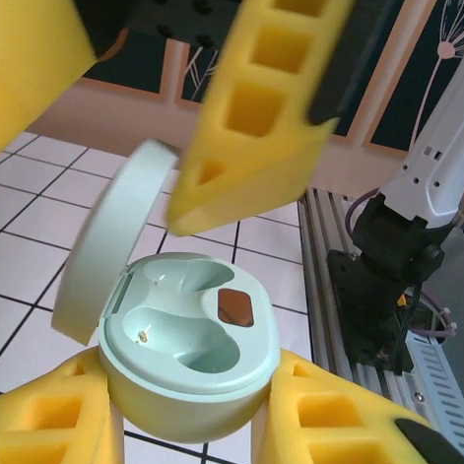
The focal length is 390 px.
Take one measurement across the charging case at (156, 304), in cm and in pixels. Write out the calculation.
Physical span ~ 4.4 cm
Opposite edges: (94, 210), (238, 427)
Span in the image = sqrt((238 - 94)**2 + (427 - 210)**2) = 260 px
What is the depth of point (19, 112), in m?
0.11
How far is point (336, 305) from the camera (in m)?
0.49
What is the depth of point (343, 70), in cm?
7.3
